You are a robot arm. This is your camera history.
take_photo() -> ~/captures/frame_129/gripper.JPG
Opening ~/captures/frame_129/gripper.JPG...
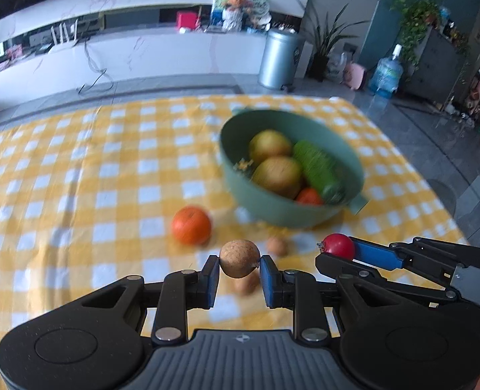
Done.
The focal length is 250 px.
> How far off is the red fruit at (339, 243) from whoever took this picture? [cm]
The red fruit at (339, 243) sits 18.2 cm from the camera.
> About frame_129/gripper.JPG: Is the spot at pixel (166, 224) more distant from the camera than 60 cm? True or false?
false
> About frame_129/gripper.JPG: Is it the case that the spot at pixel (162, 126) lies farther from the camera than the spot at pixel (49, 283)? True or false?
true
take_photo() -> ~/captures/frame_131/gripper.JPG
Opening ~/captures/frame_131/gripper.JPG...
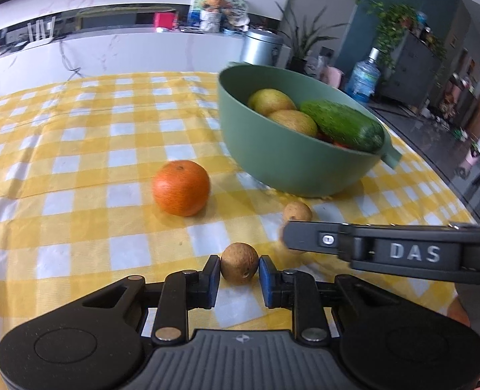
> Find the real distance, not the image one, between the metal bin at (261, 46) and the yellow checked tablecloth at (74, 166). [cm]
The metal bin at (261, 46) and the yellow checked tablecloth at (74, 166) are 147.2 cm apart.
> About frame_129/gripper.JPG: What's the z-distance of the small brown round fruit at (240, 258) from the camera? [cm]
Looking through the camera, the small brown round fruit at (240, 258) is about 14.5 cm away.
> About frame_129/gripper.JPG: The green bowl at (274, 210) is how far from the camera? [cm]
The scene depth at the green bowl at (274, 210) is 26.3 cm.
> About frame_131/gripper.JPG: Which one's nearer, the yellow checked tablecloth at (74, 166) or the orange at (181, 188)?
Of the orange at (181, 188) and the yellow checked tablecloth at (74, 166), the one nearer the lens is the orange.
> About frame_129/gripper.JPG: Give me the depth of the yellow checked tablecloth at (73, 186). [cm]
The camera sees the yellow checked tablecloth at (73, 186) at a depth of 31.4 cm.
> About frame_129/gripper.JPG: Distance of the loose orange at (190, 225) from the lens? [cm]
Measured from the camera, the loose orange at (190, 225) is 26.6 cm away.
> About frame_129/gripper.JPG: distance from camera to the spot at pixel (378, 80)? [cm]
The estimated depth of the spot at pixel (378, 80) from the camera is 201.2 cm.
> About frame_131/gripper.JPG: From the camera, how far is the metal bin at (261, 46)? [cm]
Relative to the camera, the metal bin at (261, 46) sits at a depth of 134.5 cm.
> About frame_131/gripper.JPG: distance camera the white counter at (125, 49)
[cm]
The distance between the camera and the white counter at (125, 49) comes out to 123.6 cm.
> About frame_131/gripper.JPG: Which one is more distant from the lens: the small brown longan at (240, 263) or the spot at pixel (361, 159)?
Between the small brown longan at (240, 263) and the spot at pixel (361, 159), the object deeper in the scene is the spot at pixel (361, 159).
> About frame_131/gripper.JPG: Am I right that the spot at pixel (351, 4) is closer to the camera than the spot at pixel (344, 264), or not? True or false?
false
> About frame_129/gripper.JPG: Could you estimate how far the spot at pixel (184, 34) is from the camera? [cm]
The depth of the spot at pixel (184, 34) is 133.8 cm.
